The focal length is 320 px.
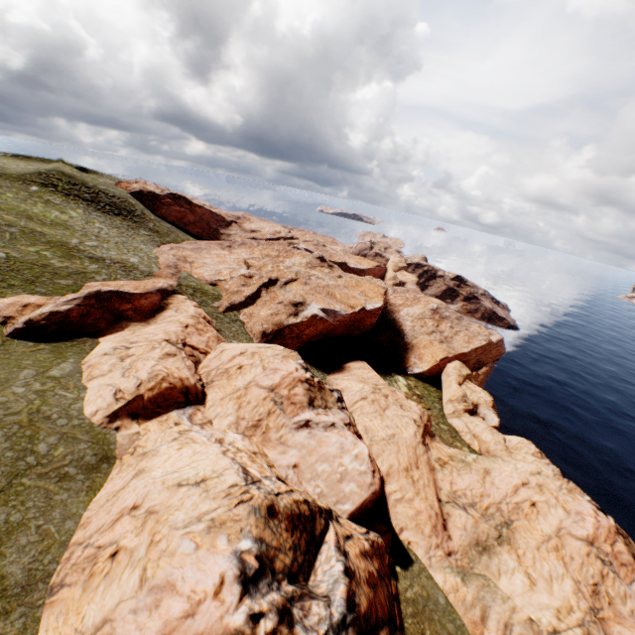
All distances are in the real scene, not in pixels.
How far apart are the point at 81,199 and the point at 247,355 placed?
4610 centimetres

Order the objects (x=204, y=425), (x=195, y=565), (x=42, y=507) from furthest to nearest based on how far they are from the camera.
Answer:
(x=204, y=425), (x=42, y=507), (x=195, y=565)

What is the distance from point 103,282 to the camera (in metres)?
33.2

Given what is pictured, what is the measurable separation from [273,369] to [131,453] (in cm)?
1105

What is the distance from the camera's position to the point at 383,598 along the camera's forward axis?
48.2 ft

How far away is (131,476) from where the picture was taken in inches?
615

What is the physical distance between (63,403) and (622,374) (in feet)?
347

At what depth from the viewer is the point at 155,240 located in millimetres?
54031

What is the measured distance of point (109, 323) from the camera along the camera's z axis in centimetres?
2870

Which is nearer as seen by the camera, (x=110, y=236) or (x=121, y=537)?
(x=121, y=537)

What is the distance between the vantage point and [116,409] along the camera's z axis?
64.4 ft

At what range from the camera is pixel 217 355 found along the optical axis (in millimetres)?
28875

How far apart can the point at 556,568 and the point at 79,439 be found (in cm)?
3158

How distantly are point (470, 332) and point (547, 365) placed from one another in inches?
1034

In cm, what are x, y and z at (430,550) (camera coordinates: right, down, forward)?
(766, 1584, 2161)

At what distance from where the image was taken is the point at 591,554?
22.4 meters

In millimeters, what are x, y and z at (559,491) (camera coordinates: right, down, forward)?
(19535, 14079, 25672)

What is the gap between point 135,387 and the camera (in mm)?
20828

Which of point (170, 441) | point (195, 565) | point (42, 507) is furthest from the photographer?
point (170, 441)

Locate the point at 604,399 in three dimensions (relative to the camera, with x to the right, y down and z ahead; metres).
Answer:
(56.71, 16.16, 62.69)

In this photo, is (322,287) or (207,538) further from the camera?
(322,287)

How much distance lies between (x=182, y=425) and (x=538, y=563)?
2615 centimetres

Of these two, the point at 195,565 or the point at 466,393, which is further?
the point at 466,393
